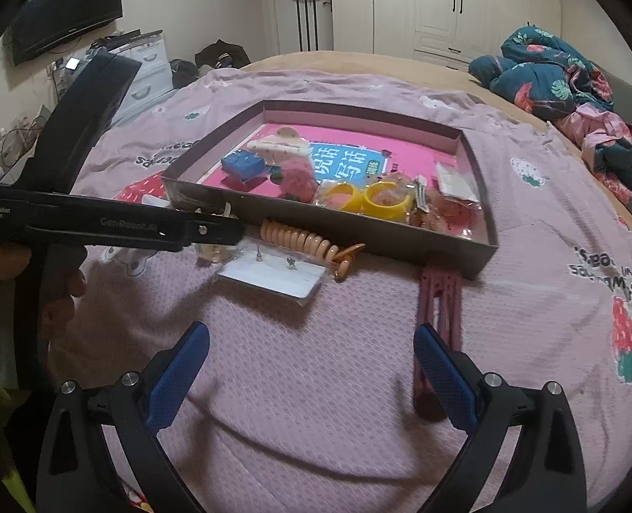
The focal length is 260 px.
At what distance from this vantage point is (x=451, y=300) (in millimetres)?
157

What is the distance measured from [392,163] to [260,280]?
0.209m

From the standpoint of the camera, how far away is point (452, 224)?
0.206 m

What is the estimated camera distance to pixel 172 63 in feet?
3.757

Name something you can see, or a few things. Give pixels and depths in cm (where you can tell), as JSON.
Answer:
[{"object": "maroon clip", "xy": [438, 314], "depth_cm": 15.5}, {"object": "pink strawberry-bear cover", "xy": [313, 355], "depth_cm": 14.2}, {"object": "TV", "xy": [65, 19]}, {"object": "earring card", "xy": [271, 272], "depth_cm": 16.3}, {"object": "shallow box", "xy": [472, 254], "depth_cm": 15.9}, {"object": "peach coil tie", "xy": [296, 241]}]

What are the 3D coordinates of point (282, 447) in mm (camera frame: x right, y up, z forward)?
(-17, -100, 105)

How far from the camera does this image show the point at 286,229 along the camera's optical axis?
19.0 cm

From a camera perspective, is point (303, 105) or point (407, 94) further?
point (407, 94)

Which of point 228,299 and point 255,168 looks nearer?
point 228,299

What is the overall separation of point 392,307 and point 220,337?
0.113m

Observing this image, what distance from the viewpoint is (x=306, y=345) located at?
14.6 cm

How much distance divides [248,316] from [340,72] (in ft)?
2.759

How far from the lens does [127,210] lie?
0.091 m

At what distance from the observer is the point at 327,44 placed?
7.567 feet

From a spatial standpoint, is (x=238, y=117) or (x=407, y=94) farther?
(x=407, y=94)

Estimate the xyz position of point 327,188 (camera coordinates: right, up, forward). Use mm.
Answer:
(10, 58, 214)

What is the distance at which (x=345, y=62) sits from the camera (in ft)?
2.860

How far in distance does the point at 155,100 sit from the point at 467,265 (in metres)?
1.688
